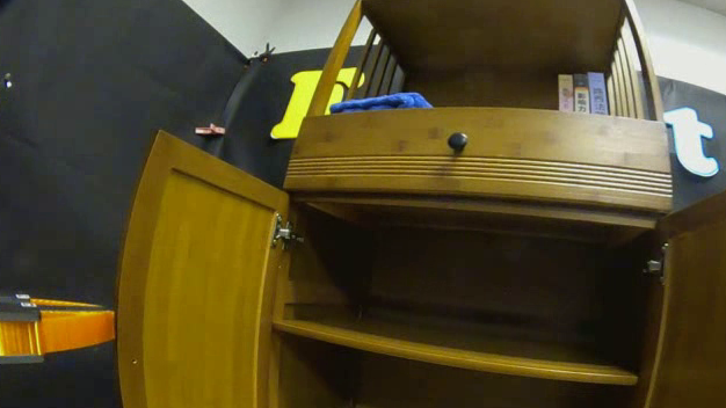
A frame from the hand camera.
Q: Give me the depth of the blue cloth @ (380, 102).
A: approximately 64.7 centimetres
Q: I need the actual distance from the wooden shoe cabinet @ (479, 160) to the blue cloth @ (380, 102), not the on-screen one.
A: approximately 25.1 centimetres
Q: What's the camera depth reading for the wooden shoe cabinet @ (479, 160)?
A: approximately 48.0 centimetres
